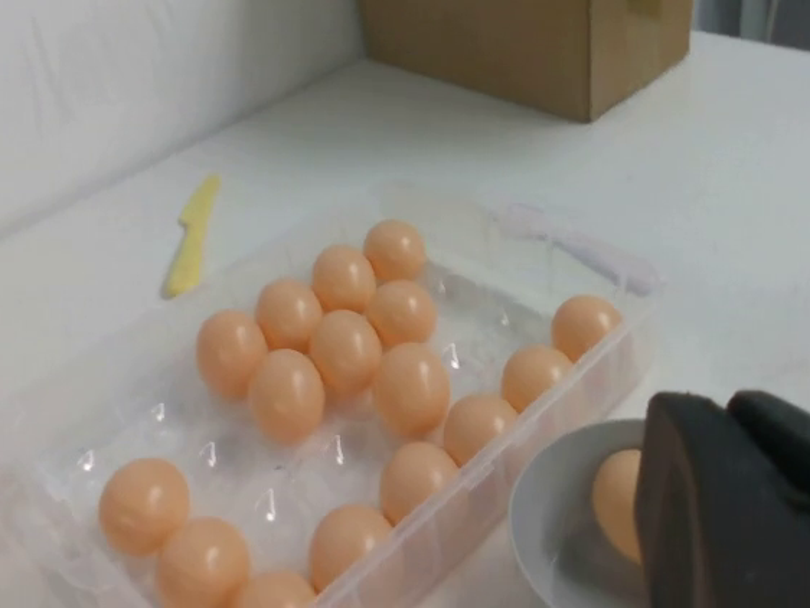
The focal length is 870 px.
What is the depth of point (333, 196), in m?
0.711
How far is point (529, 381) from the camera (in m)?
0.452
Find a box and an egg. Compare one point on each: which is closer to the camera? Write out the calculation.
Box: at (558, 16), depth ≈ 69.3 cm
Egg: at (144, 503), depth ≈ 42.7 cm
Comparison: 42.7 < 69.3
Closer to the camera: egg
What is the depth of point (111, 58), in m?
0.756
